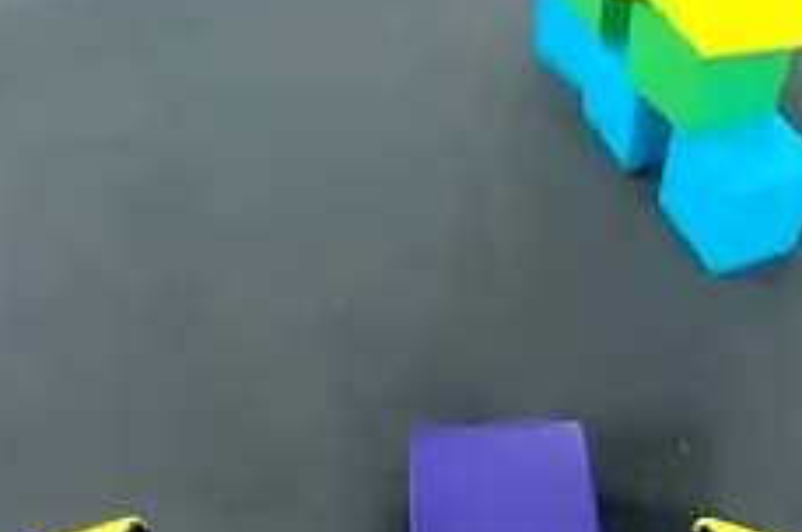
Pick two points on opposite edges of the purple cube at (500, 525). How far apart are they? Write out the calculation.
Real size ≈ 3.0 cm
Edges: (409, 530), (598, 521)
Size in pixels = sqrt((598 - 409)^2 + (530 - 521)^2) = 189 px
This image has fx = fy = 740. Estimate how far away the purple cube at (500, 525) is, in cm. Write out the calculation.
Depth = focal length * real size / size in pixels = 740 * 3.0 / 189 = 11.7 cm
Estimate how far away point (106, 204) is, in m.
0.211
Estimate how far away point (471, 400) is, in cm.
16.2
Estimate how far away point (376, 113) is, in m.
0.232
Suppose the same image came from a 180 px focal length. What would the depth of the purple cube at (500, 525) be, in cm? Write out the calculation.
Depth = focal length * real size / size in pixels = 180 * 3.0 / 189 = 2.9 cm
